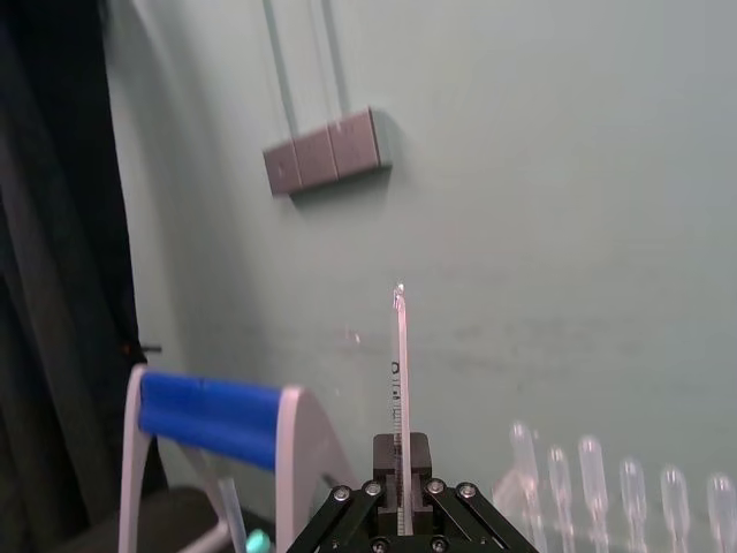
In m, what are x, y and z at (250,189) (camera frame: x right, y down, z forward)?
(-0.259, -0.199, 0.957)

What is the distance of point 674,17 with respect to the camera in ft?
1.549

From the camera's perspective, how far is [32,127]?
32.52 inches

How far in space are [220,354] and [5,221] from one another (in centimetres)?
53.3

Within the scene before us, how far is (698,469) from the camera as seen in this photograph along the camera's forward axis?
54.0 centimetres

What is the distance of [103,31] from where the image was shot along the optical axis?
115.1cm

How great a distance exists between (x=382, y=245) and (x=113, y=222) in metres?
0.747

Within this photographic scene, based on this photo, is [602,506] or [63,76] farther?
[63,76]

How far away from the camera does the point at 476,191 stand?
64.9 centimetres

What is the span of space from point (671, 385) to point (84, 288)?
0.980 m

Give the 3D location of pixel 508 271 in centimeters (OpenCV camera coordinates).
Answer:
(19.2, -1.8, 64.3)

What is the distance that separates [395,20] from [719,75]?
42.3cm

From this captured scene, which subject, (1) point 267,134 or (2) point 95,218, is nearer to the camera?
(1) point 267,134

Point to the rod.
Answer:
(401,369)

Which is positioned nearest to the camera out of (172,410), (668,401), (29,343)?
(172,410)

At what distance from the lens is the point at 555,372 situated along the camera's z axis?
629 mm

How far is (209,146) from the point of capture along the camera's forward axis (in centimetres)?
101.4

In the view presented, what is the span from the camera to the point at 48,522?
90.3 centimetres
